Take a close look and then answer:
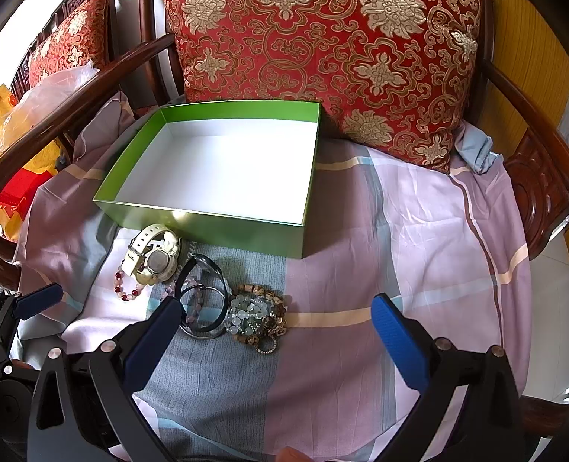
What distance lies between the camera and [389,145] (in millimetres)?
300

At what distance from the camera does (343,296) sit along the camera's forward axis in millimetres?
224

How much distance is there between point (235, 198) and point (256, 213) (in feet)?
0.131

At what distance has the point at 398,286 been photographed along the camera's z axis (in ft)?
0.699

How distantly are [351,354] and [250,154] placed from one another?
30.1 centimetres

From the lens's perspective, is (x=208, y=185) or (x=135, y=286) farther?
(x=208, y=185)

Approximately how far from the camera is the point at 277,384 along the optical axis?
18.0 cm

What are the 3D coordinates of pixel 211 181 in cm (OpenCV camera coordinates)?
(-10.6, -7.3, 31.5)

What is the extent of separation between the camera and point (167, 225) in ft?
0.790

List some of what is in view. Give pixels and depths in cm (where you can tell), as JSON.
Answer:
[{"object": "white watch", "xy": [151, 254]}, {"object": "black watch", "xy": [205, 297], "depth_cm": 23.3}, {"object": "green box", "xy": [205, 226], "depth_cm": 22.3}]

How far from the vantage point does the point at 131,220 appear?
24.9 cm

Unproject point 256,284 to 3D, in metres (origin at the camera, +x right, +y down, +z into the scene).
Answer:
(-0.030, 0.057, 0.240)

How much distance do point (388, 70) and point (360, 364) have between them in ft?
1.046

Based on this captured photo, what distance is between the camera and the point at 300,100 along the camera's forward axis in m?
0.286

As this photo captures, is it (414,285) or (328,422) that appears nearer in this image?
(328,422)

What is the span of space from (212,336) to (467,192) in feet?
1.321

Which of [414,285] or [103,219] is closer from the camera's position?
[414,285]

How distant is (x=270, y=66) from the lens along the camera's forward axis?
0.782 feet
